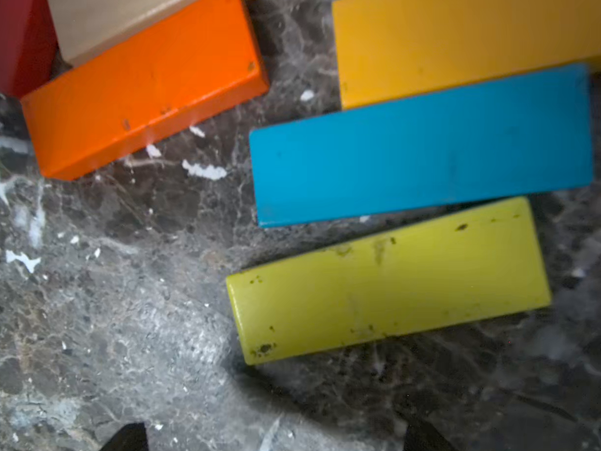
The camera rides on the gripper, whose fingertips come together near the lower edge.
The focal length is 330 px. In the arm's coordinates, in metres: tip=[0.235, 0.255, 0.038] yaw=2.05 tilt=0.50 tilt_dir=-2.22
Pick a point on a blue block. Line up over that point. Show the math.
Blue block: pixel (422, 145)
Spot straight below the gripper: (289, 395)
Error right in the picture ≈ 0.041 m
Error up in the picture ≈ 0.079 m
Picture right, in the arm's axes = (cos(yaw), sin(yaw)) = (cos(2.05), sin(2.05)) = (-0.461, 0.887)
Picture up, in the arm's axes = (-sin(yaw), cos(yaw)) = (-0.887, -0.461)
Move = error right × picture right + error up × picture up = 0.041 × (-0.461, 0.887) + 0.079 × (-0.887, -0.461) = (-0.089, 0.000) m
New position = tip + move = (0.235, 0.255) + (-0.089, 0.000) = (0.146, 0.255) m
Distance to move = √((-0.089)² + 0.000²) = 0.089 m
Already lined up (within 0.02 m)? 0.089 ≥ 0.02, so no
